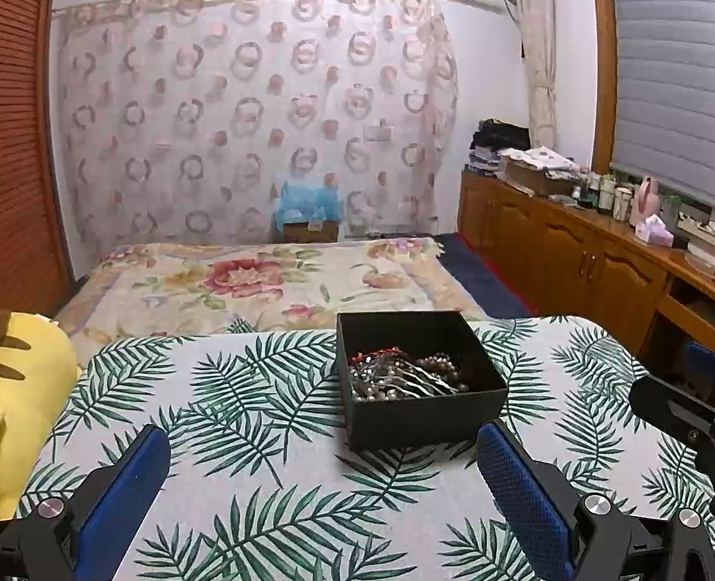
So which is further, the floral cover at (x=263, y=281) or the wooden cabinet at (x=574, y=250)? Answer in a sentence.
Ranking the floral cover at (x=263, y=281) and the wooden cabinet at (x=574, y=250) by depth, the farther comes out as the wooden cabinet.
Work out which of the leaf-print tablecloth at (x=263, y=517) and point (x=271, y=286) is closer to the camera. Answer in a sentence.
Comparing the leaf-print tablecloth at (x=263, y=517) and point (x=271, y=286), the smaller distance from the camera belongs to the leaf-print tablecloth at (x=263, y=517).
Estimate the distance between the camera and the black open box at (x=417, y=413). Answer in a sentence.
The camera's distance to the black open box at (x=417, y=413) comes out to 27.4 cm.
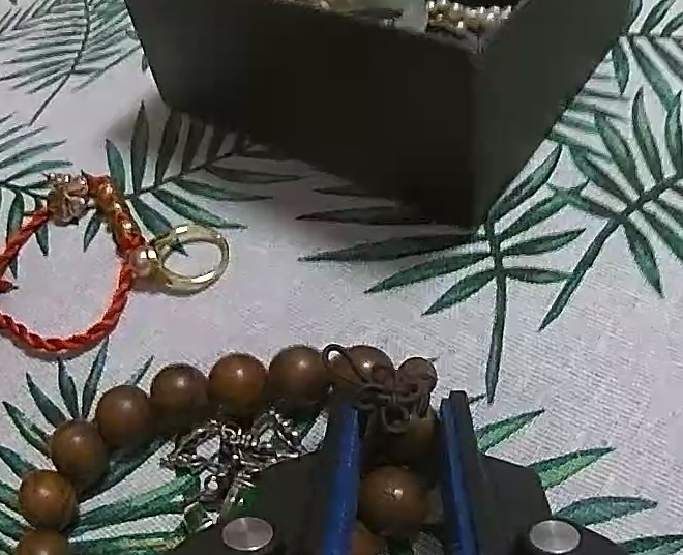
So which is further, the black open box at (x=339, y=94) or point (x=122, y=416)? Answer in a sentence.
Ranking the black open box at (x=339, y=94) and point (x=122, y=416) by depth, the farther comes out as the black open box at (x=339, y=94).
Estimate the distance between the camera and point (x=72, y=289). Answer in a sentence.
The camera's distance to point (x=72, y=289) comes out to 17.2 cm.
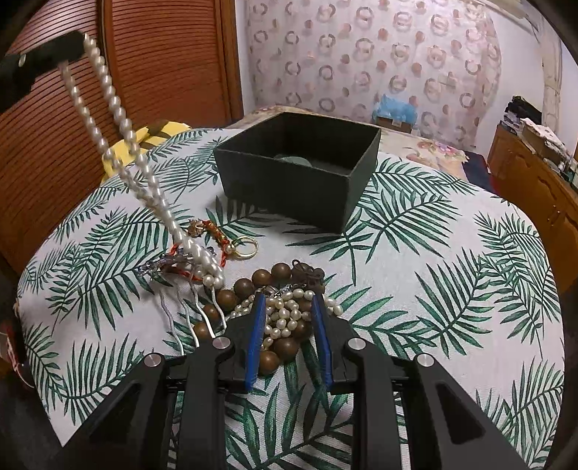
So which is further, point (x=419, y=180) or the woven leaf-print cloth at (x=418, y=272)? Answer in a sentence.
Ranking point (x=419, y=180) and the woven leaf-print cloth at (x=418, y=272) by depth, the farther comes out as point (x=419, y=180).
Estimate the distance between the camera and point (x=338, y=269). Answer in a sentence.
The camera's distance to point (x=338, y=269) comes out to 16.2 cm.
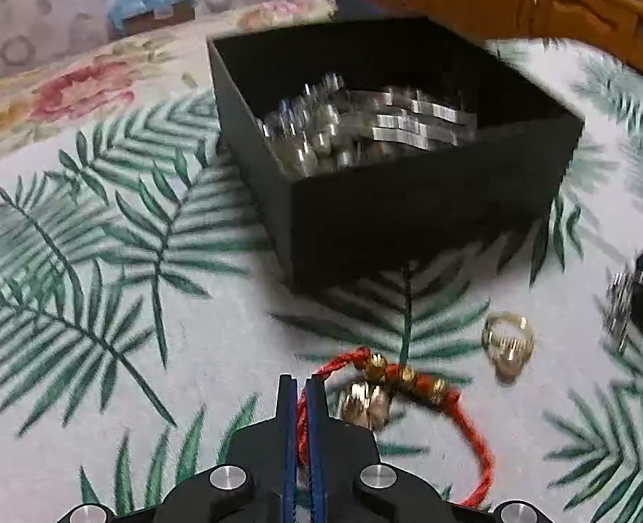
So which is further, the floral bedspread at (x=62, y=87) or point (x=15, y=351)? Answer in a sentence.
Ranking the floral bedspread at (x=62, y=87) and point (x=15, y=351) by depth, the farther comes out as the floral bedspread at (x=62, y=87).
Estimate the distance between the camera and point (x=348, y=319). Answer in a sentence.
The camera's distance to point (x=348, y=319) comes out to 15.9 cm.
